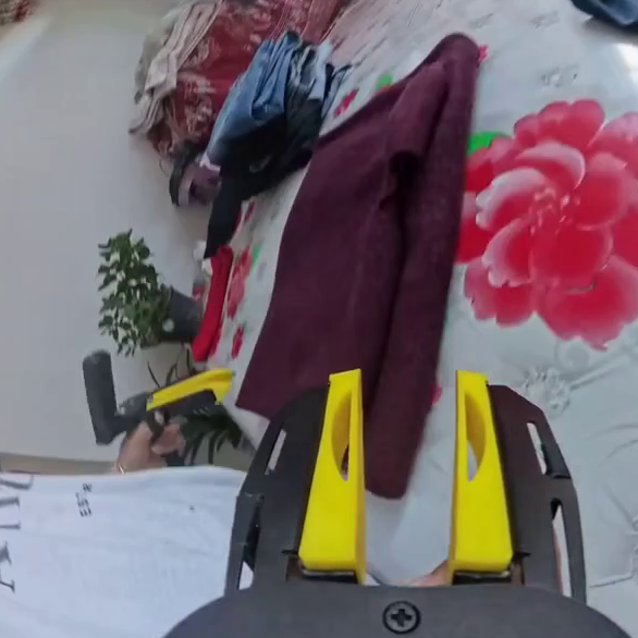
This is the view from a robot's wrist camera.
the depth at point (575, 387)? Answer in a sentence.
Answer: The photo places point (575, 387) at a depth of 123 mm.
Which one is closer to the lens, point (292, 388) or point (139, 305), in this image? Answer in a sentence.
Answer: Comparing point (292, 388) and point (139, 305), the smaller distance from the camera belongs to point (292, 388).
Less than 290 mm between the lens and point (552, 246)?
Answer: yes
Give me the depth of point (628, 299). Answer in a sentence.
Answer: The range from the camera to point (628, 299) is 107 mm.
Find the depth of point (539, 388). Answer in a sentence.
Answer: Point (539, 388) sits 141 mm from the camera.
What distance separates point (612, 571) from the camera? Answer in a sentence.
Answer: The estimated depth of point (612, 571) from the camera is 67 mm.
